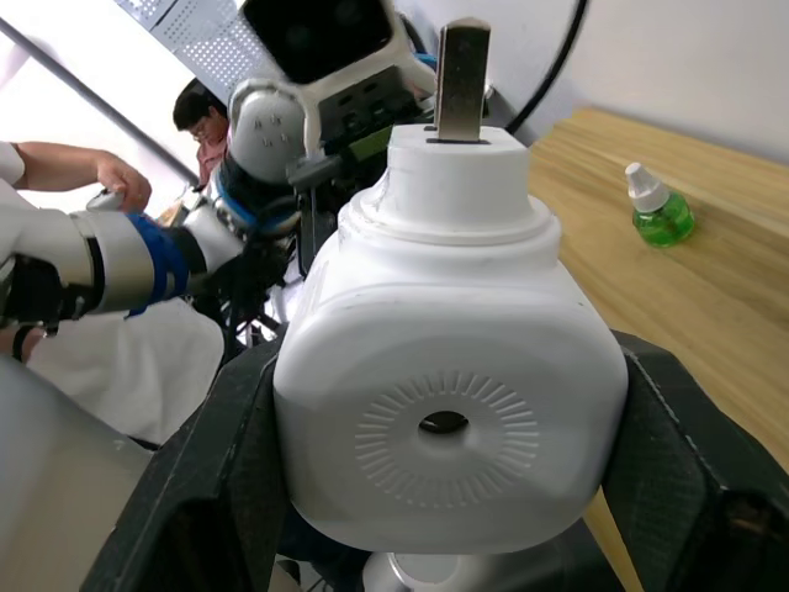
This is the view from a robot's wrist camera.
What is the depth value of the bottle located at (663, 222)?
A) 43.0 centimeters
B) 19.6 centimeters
A
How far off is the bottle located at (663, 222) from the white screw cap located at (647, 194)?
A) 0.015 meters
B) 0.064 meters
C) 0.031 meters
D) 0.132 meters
C
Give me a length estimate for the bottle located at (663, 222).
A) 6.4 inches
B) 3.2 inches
B
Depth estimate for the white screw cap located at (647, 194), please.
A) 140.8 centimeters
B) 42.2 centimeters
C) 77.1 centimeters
B
